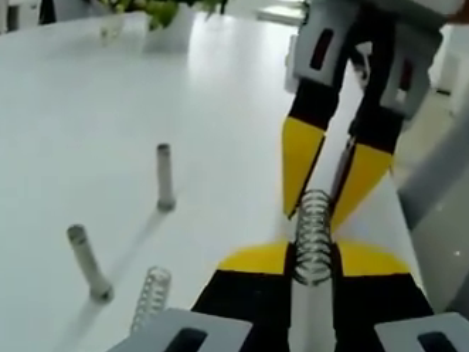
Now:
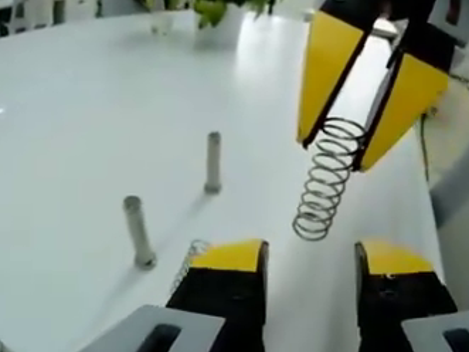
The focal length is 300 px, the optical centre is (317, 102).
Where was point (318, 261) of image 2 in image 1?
hidden
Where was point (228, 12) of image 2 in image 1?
[179, 12]
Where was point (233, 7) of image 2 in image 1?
[184, 7]
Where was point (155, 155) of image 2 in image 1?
[104, 171]
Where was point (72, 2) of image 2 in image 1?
[26, 7]
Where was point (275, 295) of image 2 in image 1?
hidden
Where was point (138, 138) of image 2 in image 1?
[86, 152]
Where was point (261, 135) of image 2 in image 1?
[215, 142]
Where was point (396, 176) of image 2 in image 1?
hidden
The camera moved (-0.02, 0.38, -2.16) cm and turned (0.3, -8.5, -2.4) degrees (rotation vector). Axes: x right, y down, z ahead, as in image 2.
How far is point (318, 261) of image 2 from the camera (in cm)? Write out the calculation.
Same point in image 1: hidden, so can't triangulate
Depth: about 20.3 cm
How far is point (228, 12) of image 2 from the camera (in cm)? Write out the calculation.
Same point in image 1: (179, 12)
Lens distortion: too large to triangulate
Depth: about 74.2 cm
